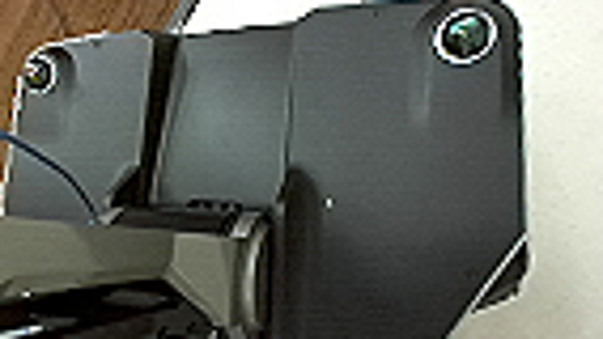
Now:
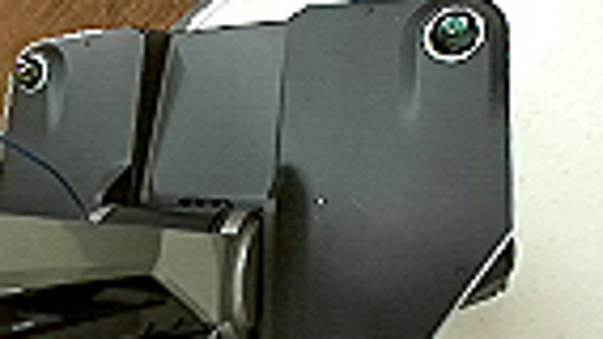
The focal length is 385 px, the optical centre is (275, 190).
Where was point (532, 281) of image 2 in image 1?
[552, 192]
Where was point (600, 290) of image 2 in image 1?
out of view
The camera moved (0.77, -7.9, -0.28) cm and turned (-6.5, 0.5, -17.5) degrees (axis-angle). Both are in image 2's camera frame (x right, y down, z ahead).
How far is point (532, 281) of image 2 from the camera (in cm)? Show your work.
Match in image 1: (552, 192)
Lens distortion: small
Corrected for the turn = (552, 192) rotated by (6.5, -0.5, 17.5) degrees = (539, 231)
Disparity in y = 231 - 281 = -50 px
Pixels from centre = 231 - 190 = 41 px
Depth = (focal length · move down - pixels from centre · move ahead) / disparity = (385 · (-7.9) - 41 · (-0.28)) / (-50) = (-3041.5 - (-11.48)) / (-50) = -3030.02 / (-50) = 60.6 cm
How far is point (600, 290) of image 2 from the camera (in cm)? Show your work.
Match in image 1: out of view, so can't triangulate
Depth ≈ 57.6 cm
